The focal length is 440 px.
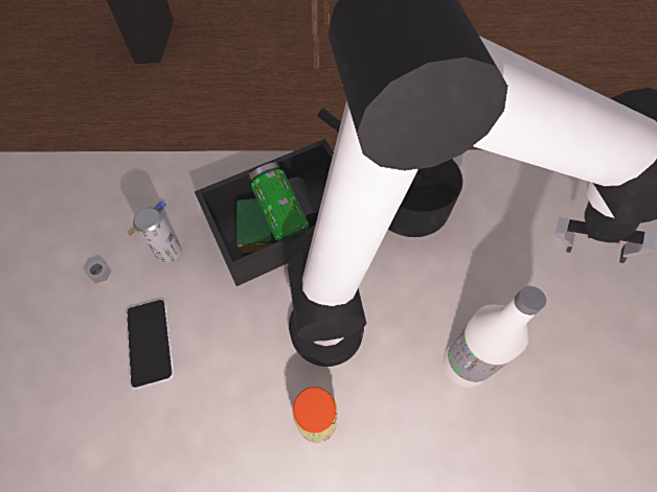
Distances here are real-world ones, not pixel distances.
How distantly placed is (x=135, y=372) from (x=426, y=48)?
0.732 metres

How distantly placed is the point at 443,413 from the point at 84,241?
78.0cm

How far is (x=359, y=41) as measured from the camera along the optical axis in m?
0.297

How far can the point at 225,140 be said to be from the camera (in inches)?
80.54

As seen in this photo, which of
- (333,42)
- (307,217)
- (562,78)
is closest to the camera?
(333,42)

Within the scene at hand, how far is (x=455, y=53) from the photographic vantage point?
10.22 inches

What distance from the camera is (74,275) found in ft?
2.864

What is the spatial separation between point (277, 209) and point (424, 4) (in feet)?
1.836

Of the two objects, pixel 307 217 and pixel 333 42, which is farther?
pixel 307 217

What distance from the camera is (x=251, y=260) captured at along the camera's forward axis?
807mm

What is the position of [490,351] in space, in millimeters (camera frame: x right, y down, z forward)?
(215, 141, 609)

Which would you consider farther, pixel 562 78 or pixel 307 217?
pixel 307 217

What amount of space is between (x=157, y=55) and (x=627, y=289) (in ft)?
7.628

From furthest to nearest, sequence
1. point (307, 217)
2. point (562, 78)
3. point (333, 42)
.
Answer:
point (307, 217)
point (562, 78)
point (333, 42)

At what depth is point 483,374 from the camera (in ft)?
2.264

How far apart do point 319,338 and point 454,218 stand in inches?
16.89

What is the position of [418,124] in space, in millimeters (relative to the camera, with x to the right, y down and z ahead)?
(61, -83, 301)

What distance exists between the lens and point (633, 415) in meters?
0.751

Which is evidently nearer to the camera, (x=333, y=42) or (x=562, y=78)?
(x=333, y=42)

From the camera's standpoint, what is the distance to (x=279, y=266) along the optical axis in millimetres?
881

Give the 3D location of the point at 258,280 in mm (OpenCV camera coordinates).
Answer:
(-139, 68, 867)

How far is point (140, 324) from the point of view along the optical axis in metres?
0.814

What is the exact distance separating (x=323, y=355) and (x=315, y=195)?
0.360 meters
